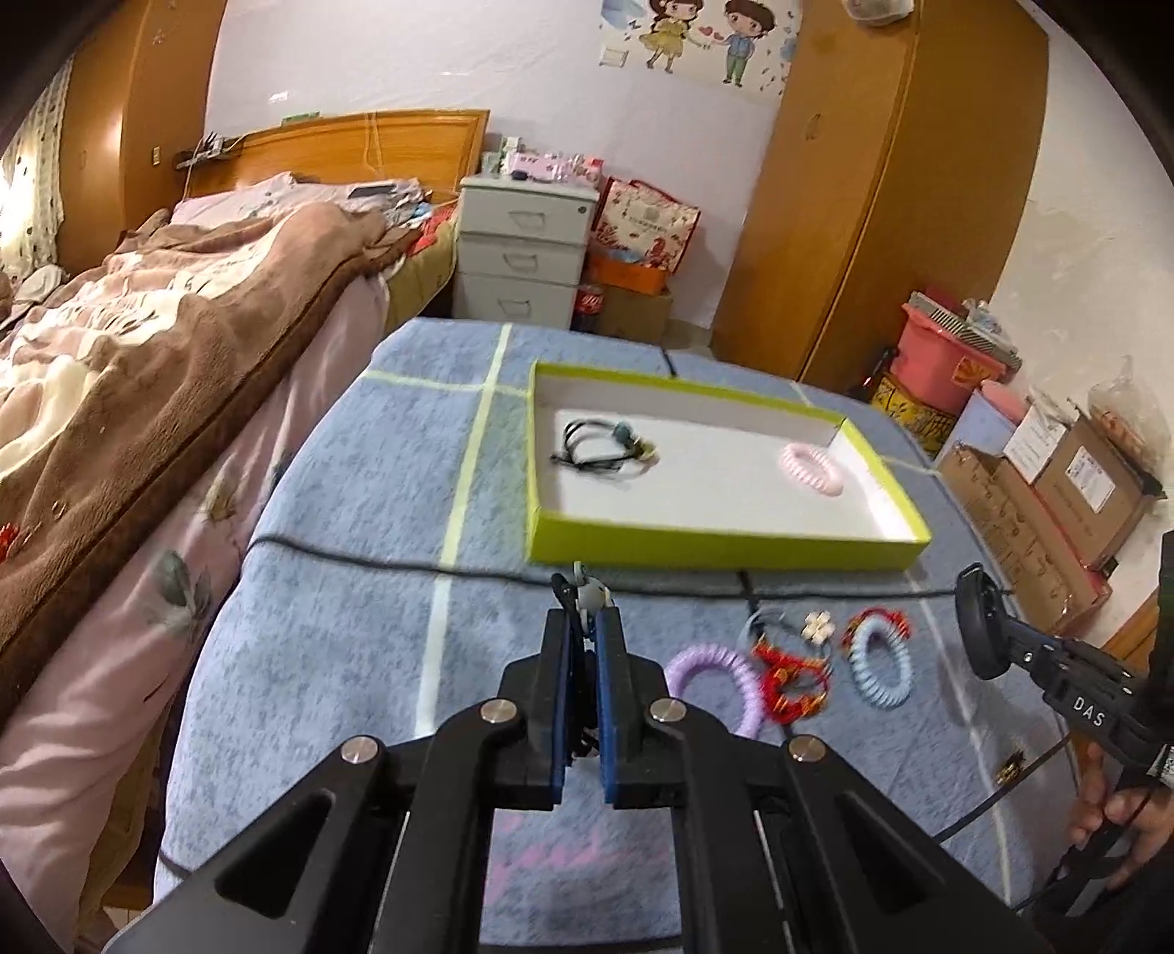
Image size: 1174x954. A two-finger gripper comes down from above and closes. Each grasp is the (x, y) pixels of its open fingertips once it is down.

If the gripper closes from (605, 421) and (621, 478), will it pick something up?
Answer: Yes

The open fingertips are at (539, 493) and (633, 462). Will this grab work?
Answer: No

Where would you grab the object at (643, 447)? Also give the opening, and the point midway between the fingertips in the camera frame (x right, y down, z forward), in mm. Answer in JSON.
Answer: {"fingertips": [[597, 413], [629, 488]], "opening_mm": 78, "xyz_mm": [21, -38, 290]}

